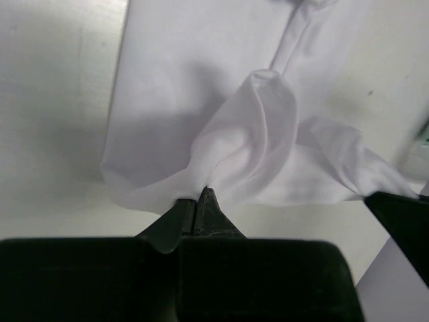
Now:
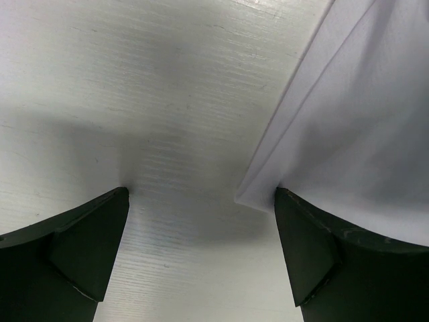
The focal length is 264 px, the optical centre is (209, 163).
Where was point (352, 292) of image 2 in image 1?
on the gripper
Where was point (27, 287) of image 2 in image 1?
on the gripper
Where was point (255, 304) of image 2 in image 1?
out of view
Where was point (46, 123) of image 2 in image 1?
out of view
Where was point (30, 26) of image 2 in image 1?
out of view
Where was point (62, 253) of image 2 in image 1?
on the gripper
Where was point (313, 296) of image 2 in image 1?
on the gripper
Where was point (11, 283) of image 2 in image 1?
on the gripper
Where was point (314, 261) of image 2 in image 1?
on the gripper
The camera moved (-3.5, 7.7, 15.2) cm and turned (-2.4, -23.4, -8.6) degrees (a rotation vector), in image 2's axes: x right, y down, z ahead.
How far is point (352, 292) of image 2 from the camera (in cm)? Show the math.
Match in image 1: it moves with the camera, so can't triangulate
Estimated depth ≈ 6.8 cm
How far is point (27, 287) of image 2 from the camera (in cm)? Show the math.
Match in image 1: it moves with the camera, so can't triangulate
Estimated depth ≈ 7.0 cm
